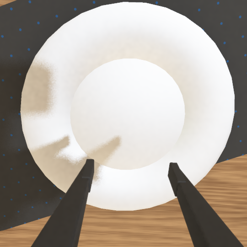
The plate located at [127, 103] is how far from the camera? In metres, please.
0.210

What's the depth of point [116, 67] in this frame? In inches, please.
7.8

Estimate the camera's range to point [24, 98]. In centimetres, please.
18.7

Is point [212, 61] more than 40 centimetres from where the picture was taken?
Nope

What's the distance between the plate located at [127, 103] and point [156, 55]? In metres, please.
0.054

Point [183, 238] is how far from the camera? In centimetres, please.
27.3

